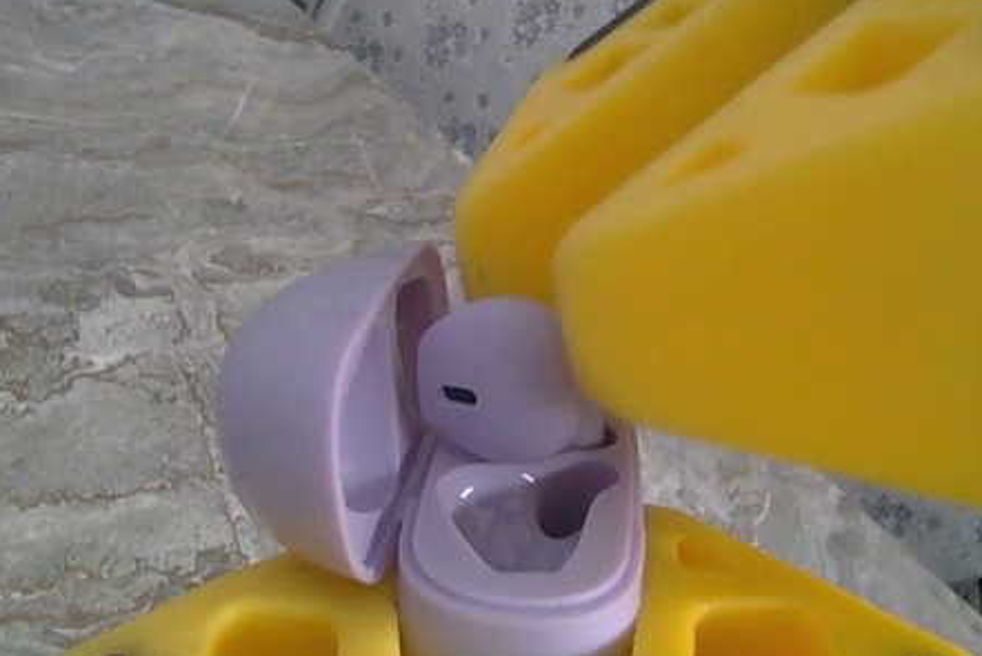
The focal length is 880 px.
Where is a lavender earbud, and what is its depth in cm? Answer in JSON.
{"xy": [496, 374], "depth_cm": 7.8}
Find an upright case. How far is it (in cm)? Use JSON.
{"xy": [514, 585], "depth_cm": 6.4}
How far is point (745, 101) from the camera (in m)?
0.070
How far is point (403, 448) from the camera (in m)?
0.080
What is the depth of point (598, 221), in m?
0.066
